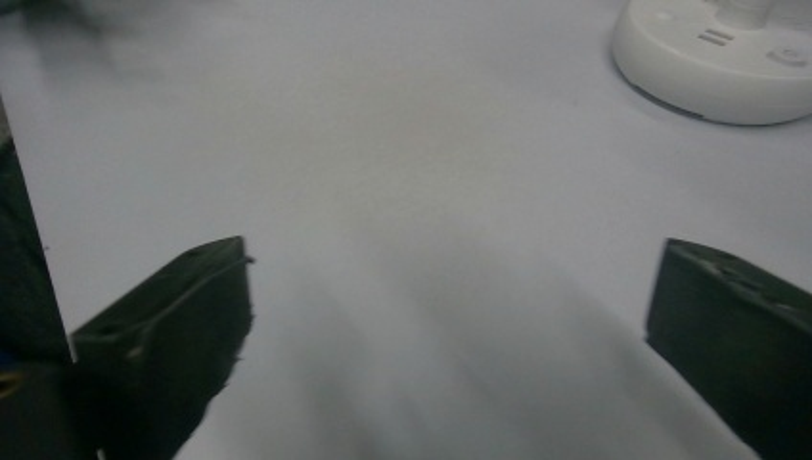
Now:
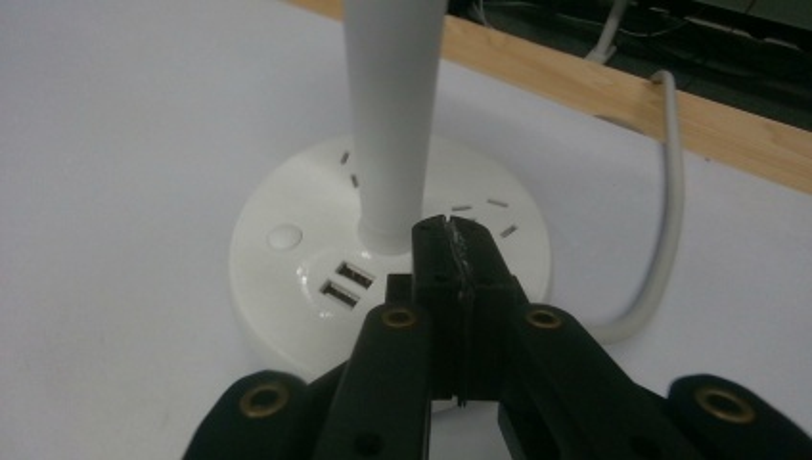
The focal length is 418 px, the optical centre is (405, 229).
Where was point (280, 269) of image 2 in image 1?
[667, 26]
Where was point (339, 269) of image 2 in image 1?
[707, 31]
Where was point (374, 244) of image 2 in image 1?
[730, 22]
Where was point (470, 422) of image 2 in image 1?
[780, 139]
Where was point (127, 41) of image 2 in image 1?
out of view
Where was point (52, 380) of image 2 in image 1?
[502, 77]
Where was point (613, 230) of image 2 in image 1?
out of view
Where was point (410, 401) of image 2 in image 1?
on the gripper
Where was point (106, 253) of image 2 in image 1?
[509, 34]
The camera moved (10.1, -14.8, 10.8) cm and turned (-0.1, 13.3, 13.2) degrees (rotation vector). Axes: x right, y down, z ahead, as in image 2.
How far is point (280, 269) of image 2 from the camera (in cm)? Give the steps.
Same point in image 1: (667, 26)
Lens distortion: small
Without the rotation = (667, 26) rotated by (0.1, -13.3, -13.2) degrees = (502, 5)
Disparity in y = 5 - 269 = -264 px
Pixels from centre = 5 - 229 = -224 px
Depth = (focal length · move down - pixels from centre · move ahead) / disparity = (418 · (-14.8) - (-224) · 10.8) / (-264) = (-6186.4 - (-2419.2)) / (-264) = -3767.2 / (-264) = 14.3 cm
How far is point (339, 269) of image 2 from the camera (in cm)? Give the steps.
Same point in image 1: (707, 31)
Lens distortion: small
Without the rotation = (707, 31) rotated by (0.1, -13.3, -13.2) degrees = (535, 6)
Disparity in y = 6 - 269 = -263 px
Pixels from centre = 6 - 229 = -223 px
Depth = (focal length · move down - pixels from centre · move ahead) / disparity = (418 · (-14.8) - (-223) · 10.8) / (-263) = (-6186.4 - (-2408.4)) / (-263) = -3778 / (-263) = 14.4 cm
